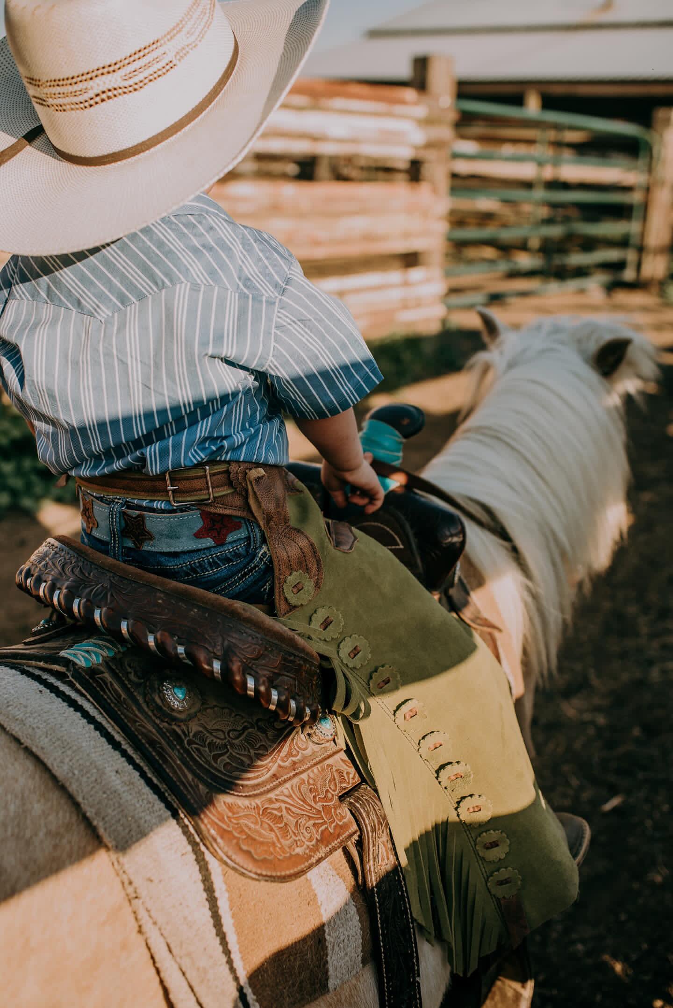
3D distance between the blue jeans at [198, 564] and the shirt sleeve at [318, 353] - 231 millimeters
